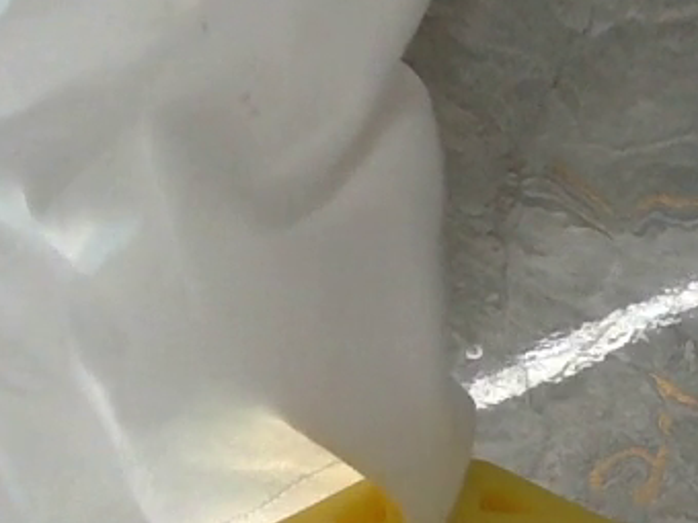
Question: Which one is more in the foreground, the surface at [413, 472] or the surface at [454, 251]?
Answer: The surface at [413, 472]

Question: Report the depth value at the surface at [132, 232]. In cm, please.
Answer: Around 16 centimeters

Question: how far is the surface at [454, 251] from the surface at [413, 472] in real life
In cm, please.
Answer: Around 7 centimeters

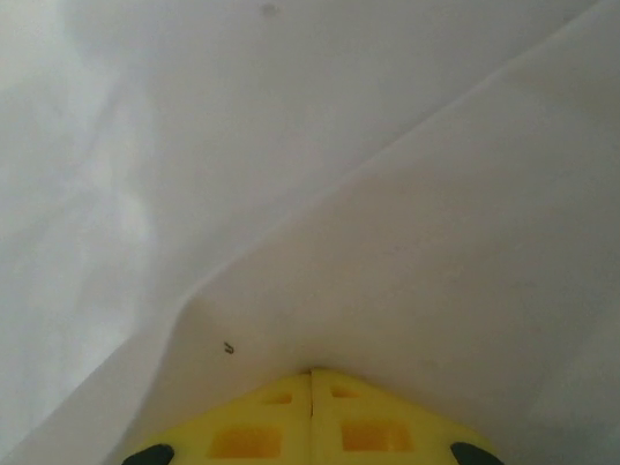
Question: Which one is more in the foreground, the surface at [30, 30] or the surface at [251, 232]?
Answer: The surface at [251, 232]

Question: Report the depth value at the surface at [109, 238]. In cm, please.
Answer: Around 13 centimeters

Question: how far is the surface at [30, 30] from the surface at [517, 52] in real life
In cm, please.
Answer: Around 13 centimeters

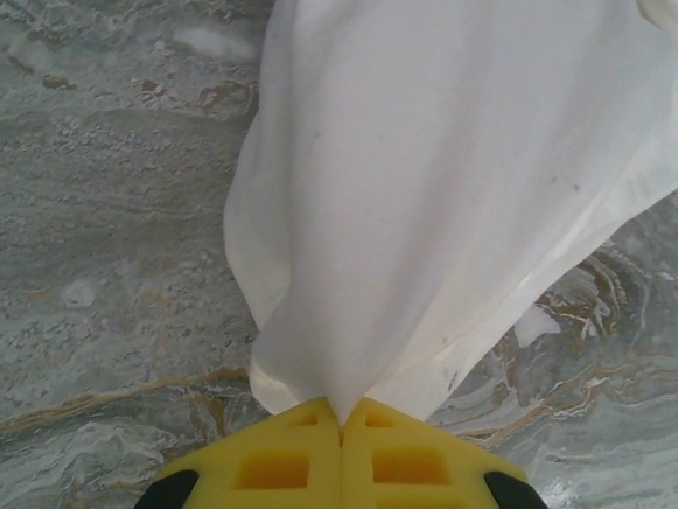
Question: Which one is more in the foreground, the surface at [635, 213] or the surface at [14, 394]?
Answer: The surface at [14, 394]

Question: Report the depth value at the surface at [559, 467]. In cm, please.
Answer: Around 18 centimeters

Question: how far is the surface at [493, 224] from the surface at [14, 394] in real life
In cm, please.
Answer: Around 17 centimeters

